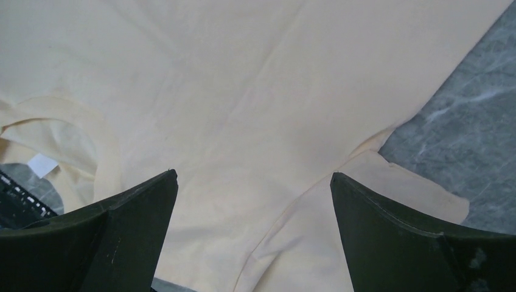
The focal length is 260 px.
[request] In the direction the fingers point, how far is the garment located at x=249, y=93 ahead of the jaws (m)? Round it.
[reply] ~0.12 meters
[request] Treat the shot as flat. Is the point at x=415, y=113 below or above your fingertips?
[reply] above
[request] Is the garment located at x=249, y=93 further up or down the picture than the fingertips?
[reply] up
